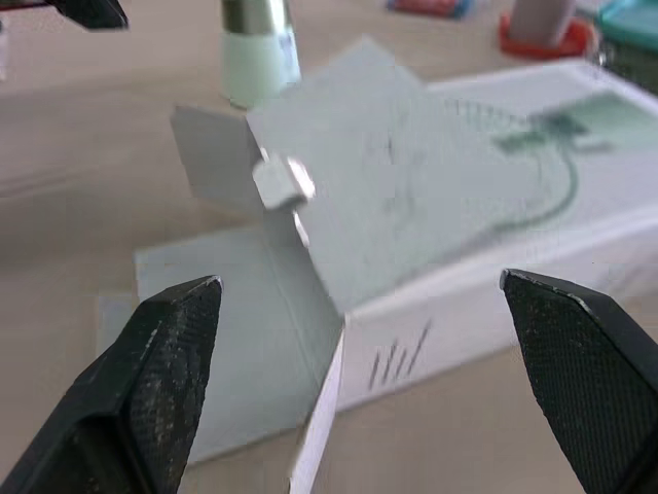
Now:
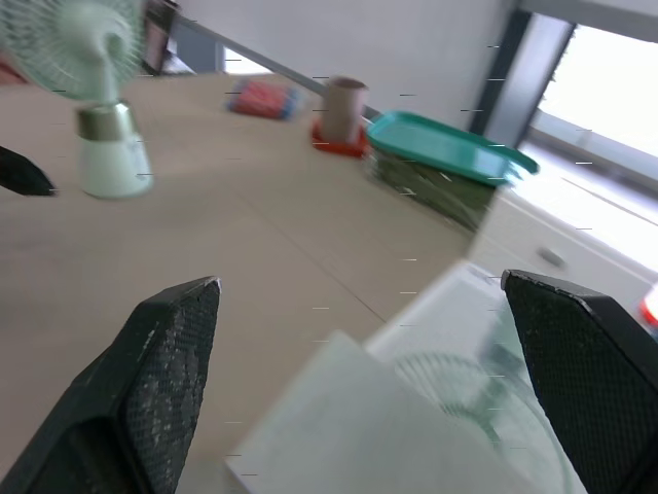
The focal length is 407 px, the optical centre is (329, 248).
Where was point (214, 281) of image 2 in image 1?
on the gripper
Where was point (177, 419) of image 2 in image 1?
on the gripper
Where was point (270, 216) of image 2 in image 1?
hidden
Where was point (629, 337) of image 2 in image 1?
on the gripper
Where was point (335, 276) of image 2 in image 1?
hidden
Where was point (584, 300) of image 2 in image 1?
on the gripper
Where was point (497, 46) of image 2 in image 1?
out of view
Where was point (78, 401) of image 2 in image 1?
on the gripper
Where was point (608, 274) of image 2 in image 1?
out of view
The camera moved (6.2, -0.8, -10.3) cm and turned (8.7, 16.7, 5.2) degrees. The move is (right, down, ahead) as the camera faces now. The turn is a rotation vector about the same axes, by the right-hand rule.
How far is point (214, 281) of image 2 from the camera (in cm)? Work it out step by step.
Match in image 1: it moves with the camera, so can't triangulate
Estimated depth: about 9.7 cm
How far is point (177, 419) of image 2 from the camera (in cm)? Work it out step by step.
Match in image 1: it moves with the camera, so can't triangulate
Estimated depth: about 7.2 cm
